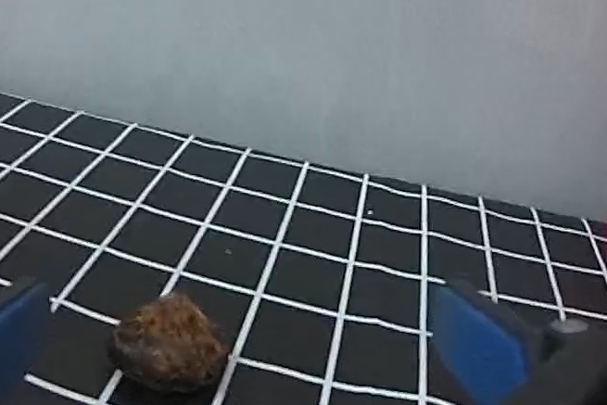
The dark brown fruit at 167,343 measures 39 mm across.
